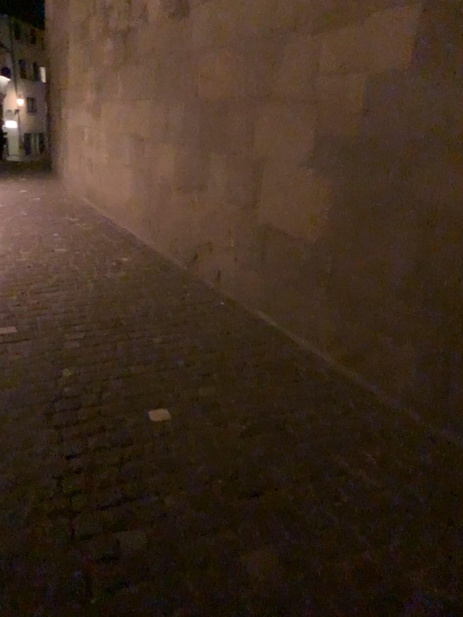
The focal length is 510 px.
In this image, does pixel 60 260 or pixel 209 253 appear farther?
pixel 60 260

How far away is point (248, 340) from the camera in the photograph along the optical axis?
3.07 metres

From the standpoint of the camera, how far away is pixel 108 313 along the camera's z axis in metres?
3.41

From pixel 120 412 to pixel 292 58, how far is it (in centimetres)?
221

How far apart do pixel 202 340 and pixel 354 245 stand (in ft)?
3.40

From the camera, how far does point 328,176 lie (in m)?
2.79

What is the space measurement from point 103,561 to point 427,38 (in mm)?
2358

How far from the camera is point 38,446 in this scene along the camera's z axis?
6.82 ft

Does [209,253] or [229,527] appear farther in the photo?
[209,253]

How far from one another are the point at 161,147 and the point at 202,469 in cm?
356

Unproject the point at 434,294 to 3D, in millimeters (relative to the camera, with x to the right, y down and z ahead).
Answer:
(898, -34, 2262)

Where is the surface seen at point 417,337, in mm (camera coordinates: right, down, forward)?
(858, 164, 2357)

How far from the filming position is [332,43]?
269 cm

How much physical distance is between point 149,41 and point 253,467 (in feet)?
14.5

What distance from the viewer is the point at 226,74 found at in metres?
3.69

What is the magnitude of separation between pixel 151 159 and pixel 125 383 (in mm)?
3033

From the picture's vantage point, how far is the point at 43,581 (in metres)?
1.50

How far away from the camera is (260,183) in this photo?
133 inches

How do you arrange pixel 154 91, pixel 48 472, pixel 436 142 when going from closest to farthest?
pixel 48 472, pixel 436 142, pixel 154 91

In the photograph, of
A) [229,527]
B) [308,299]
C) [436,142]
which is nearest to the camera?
[229,527]

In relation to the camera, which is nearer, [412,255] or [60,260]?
[412,255]

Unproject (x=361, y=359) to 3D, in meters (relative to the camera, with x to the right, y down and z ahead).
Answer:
(0.68, 0.30, 2.66)

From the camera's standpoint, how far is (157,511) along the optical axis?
5.80 feet
